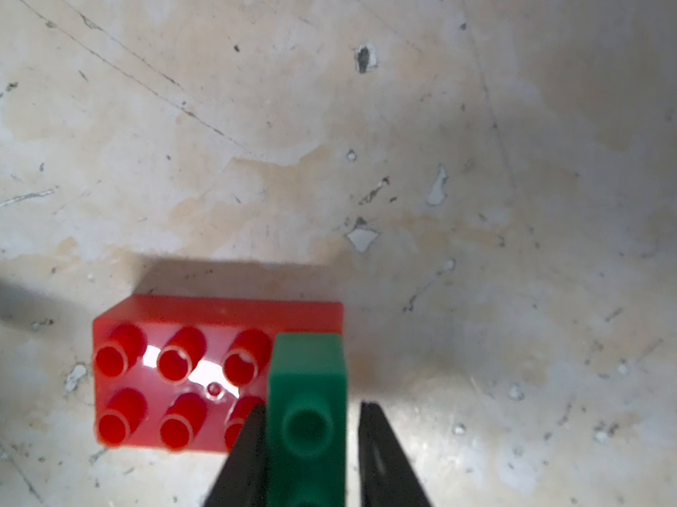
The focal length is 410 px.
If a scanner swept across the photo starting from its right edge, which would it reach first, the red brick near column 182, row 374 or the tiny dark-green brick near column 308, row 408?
The tiny dark-green brick
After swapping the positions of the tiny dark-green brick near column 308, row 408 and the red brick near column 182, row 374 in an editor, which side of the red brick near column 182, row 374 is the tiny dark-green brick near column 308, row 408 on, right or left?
Left
